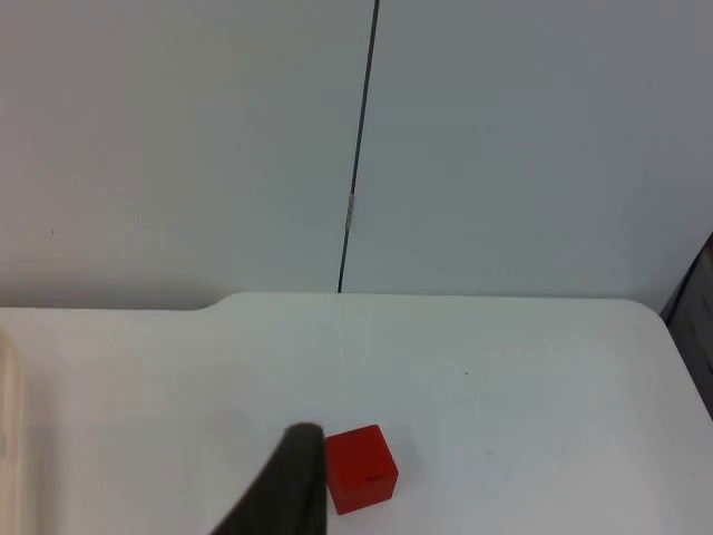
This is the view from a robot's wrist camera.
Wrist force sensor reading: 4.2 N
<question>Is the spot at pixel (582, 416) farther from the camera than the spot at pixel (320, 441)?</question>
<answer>yes</answer>
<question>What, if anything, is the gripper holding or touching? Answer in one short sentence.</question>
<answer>The black finger appears right beside the red block, but the photo doesn't show clearly whether it is touching it.</answer>
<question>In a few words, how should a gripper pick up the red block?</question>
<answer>Grasp opposite sides, then lift straight up.</answer>
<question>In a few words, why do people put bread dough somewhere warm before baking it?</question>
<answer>To help it rise.</answer>
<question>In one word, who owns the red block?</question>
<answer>Unknown</answer>
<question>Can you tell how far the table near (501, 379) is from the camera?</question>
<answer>Roughly 70.7 cm.</answer>
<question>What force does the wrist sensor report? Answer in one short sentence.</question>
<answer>The wrist sensor reports a force of 4.2 N.</answer>
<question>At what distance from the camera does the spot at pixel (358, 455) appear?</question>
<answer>It's 56.9 cm away.</answer>
